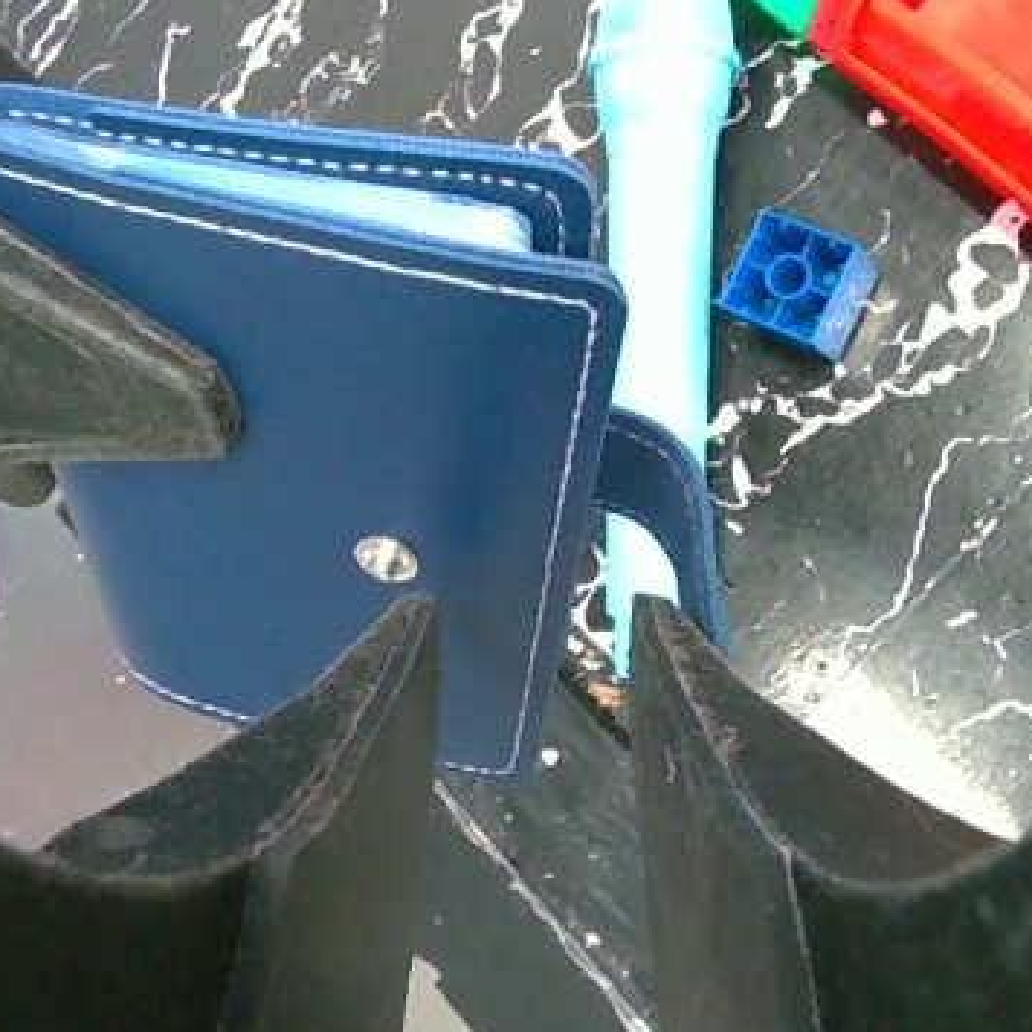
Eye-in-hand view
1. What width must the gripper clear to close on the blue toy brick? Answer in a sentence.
For the blue toy brick, the width is 4.2cm.
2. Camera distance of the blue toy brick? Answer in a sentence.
Looking through the camera, the blue toy brick is about 34.7cm away.
